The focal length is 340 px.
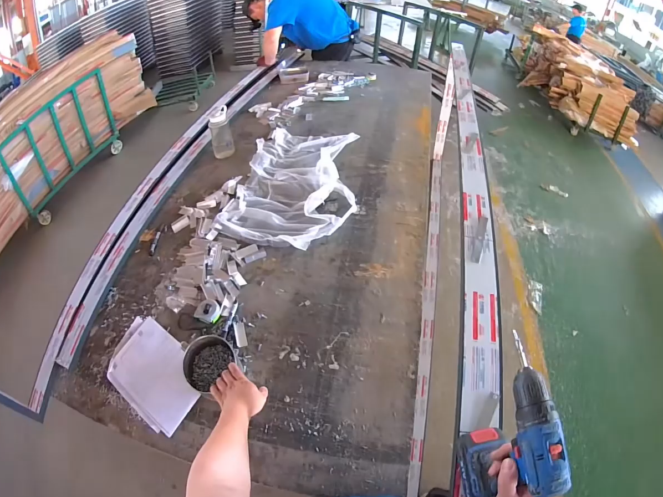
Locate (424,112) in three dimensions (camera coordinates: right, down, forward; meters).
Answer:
(0.486, -0.773, 1.751)

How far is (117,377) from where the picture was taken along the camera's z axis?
82.1cm

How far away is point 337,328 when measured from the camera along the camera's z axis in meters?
0.895

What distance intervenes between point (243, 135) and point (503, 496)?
5.729ft

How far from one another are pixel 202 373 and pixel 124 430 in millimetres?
320

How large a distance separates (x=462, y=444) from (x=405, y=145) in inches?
51.57

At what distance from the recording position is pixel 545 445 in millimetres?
243

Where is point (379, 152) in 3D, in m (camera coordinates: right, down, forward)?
(0.196, -0.418, 1.429)

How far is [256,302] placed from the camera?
964mm

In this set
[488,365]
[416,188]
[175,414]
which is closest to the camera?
[488,365]

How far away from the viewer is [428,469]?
4.300ft

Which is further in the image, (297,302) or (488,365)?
(297,302)

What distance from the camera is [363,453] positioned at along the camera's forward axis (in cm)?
67.6

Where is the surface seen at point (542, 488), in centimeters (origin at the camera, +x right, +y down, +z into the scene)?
(20.2, 23.6, 22.4)

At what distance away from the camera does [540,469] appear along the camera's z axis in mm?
236

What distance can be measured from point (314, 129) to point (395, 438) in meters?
1.401

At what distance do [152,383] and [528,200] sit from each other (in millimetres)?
2988

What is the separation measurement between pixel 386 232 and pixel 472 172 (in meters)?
0.348

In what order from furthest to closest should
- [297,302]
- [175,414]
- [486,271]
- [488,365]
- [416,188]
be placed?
[416,188]
[297,302]
[175,414]
[486,271]
[488,365]

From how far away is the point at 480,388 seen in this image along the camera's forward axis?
50.4cm

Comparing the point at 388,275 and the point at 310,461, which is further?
the point at 388,275

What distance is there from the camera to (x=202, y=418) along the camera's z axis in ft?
2.464
